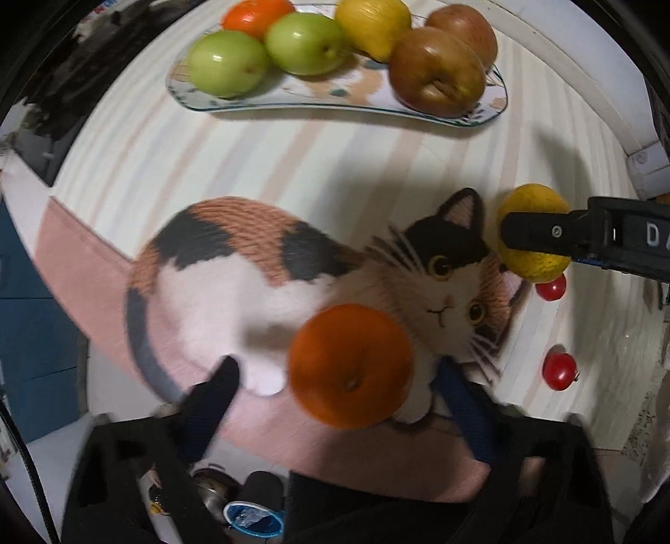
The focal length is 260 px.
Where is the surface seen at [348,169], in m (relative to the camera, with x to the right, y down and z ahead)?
(0.007, -0.072, 0.150)

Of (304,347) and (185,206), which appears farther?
(185,206)

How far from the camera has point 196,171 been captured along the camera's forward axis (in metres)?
0.148

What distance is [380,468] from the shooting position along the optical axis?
5.73 inches

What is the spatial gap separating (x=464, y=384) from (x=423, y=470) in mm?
120

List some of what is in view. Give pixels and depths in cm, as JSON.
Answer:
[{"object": "orange", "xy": [351, 366], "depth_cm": 10.1}, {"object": "patterned plate", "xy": [318, 98], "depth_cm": 14.0}, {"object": "striped tablecloth", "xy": [293, 159], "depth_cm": 14.9}]

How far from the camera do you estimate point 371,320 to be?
0.359 feet

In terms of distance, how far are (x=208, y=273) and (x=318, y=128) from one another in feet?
0.391

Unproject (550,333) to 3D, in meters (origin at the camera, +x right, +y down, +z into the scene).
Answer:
(0.172, 0.040, 0.151)

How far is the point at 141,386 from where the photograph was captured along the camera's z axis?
5.72 inches

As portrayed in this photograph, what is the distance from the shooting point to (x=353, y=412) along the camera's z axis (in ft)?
0.330

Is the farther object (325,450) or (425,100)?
(325,450)

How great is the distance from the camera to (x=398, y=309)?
14.8 centimetres

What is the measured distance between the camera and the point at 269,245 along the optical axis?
148 mm

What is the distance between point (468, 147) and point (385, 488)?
261mm

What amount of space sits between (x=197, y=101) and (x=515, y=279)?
25.8 cm

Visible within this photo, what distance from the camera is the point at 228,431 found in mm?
144
